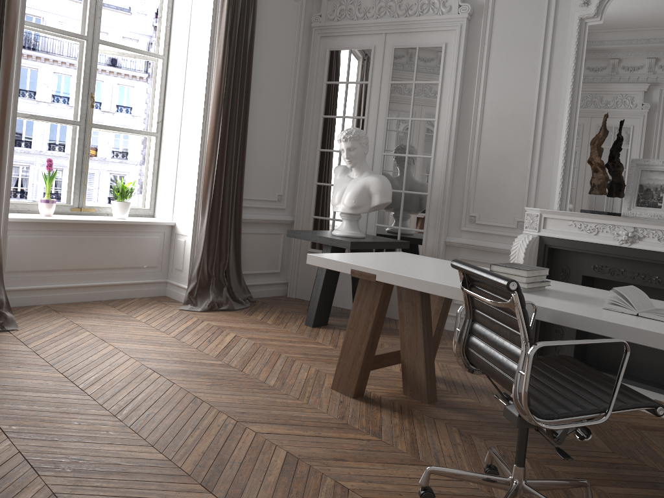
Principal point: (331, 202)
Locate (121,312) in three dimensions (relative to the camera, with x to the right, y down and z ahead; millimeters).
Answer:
(-1672, 872, 4555)

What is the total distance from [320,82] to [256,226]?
156 cm

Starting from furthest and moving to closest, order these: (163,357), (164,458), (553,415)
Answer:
(163,357) → (164,458) → (553,415)

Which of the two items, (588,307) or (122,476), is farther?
(588,307)

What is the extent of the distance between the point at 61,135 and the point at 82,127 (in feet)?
9.80

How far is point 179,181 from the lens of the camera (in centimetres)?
525

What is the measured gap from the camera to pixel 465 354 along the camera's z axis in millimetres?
2249

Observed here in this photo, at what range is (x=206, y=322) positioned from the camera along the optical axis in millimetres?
4489

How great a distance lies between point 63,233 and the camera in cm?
463

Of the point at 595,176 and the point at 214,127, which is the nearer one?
the point at 595,176

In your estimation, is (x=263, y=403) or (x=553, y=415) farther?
(x=263, y=403)

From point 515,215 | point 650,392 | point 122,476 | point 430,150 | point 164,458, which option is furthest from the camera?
point 430,150

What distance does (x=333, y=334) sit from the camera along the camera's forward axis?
451 centimetres

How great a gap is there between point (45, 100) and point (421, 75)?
5.03m

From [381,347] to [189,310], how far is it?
65.7 inches

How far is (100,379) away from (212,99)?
2.64m

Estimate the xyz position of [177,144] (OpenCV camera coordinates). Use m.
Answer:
(-1.42, -0.53, 5.28)

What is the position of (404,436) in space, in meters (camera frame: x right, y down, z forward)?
(0.35, 1.12, 2.74)

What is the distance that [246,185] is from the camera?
5438 millimetres

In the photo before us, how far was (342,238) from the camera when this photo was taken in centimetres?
462

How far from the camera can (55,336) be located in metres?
3.76

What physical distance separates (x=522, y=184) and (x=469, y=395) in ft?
6.70

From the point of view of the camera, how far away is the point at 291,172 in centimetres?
582
